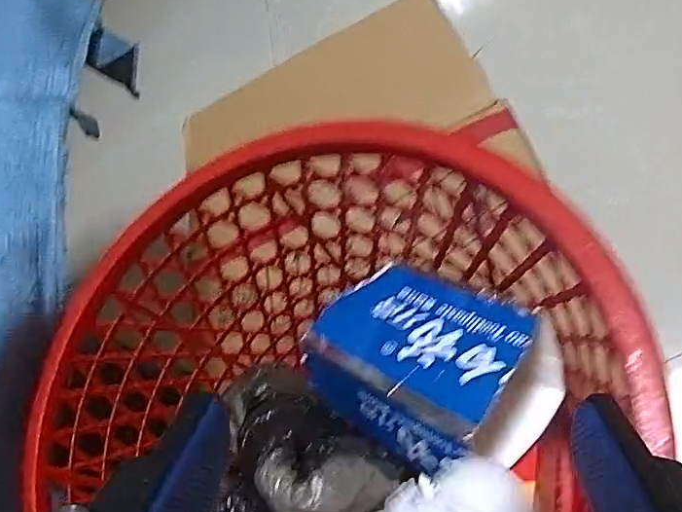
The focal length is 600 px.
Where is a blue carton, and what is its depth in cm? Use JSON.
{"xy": [410, 353], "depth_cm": 21.1}
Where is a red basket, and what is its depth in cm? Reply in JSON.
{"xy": [226, 271], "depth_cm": 25.7}
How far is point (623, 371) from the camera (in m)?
0.141
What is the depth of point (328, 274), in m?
0.271
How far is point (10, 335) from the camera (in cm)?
20.9
